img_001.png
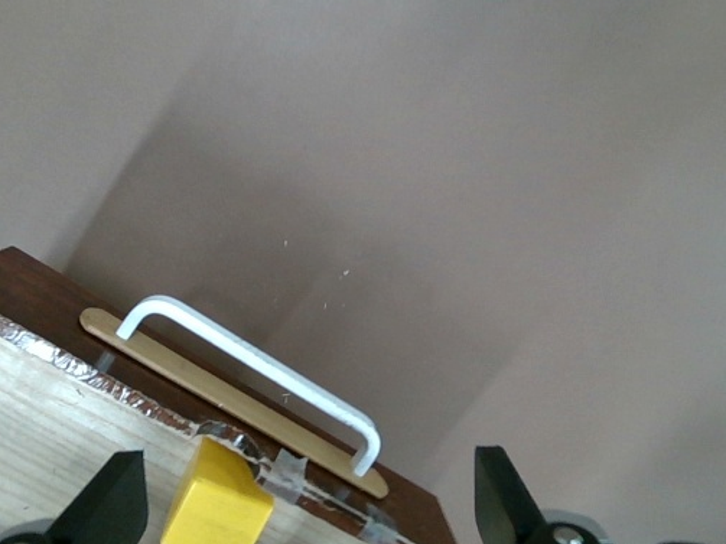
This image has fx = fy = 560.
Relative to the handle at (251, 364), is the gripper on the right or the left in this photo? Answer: right
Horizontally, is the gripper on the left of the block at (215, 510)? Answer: no
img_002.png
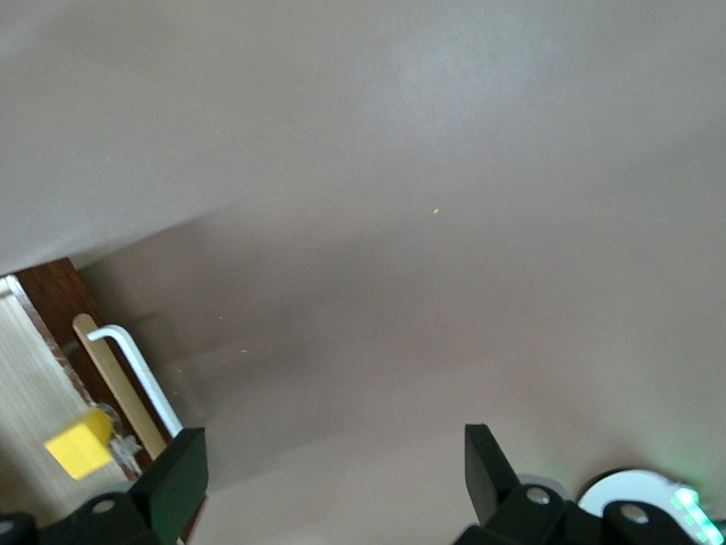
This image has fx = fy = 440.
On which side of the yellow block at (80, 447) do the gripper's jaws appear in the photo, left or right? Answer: right
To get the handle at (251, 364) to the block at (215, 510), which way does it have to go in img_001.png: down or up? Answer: down
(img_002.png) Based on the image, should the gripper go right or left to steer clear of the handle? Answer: right
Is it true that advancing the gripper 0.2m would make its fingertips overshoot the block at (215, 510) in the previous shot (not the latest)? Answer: yes
